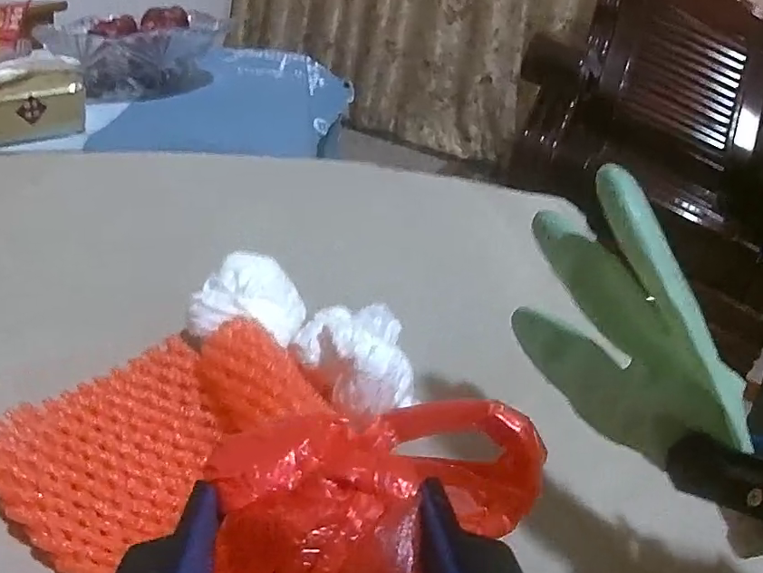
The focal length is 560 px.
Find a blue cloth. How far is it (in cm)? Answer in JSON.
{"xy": [263, 101], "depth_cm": 63.4}
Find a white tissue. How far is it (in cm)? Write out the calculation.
Pixel: (248, 286)
Endpoints: (197, 291), (303, 303)
Span in the image = sqrt((303 - 197)^2 + (303 - 291)^2) = 107 px
Actual span: about 5.0 cm
Depth = focal length * actual span / span in the image = 560 * 5.0 / 107 = 26.2 cm
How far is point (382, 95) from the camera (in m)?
2.087
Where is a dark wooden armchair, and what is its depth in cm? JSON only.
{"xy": [680, 81], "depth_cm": 129.9}
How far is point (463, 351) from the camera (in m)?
0.292
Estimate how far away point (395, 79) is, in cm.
202.9
